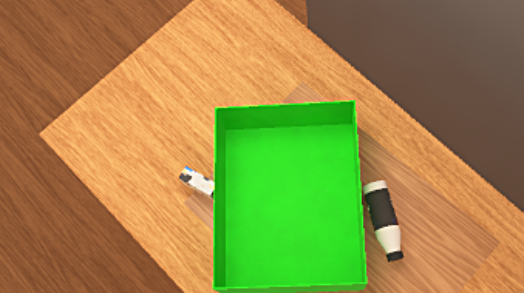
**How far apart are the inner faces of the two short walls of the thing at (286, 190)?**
323mm.

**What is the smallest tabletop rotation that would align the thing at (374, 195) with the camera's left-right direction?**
77°.

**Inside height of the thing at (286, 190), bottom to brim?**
112mm.

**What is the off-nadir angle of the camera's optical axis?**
20°.

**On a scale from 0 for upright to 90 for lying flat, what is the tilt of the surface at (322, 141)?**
90°.

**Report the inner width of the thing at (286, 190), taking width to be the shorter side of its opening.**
252mm.

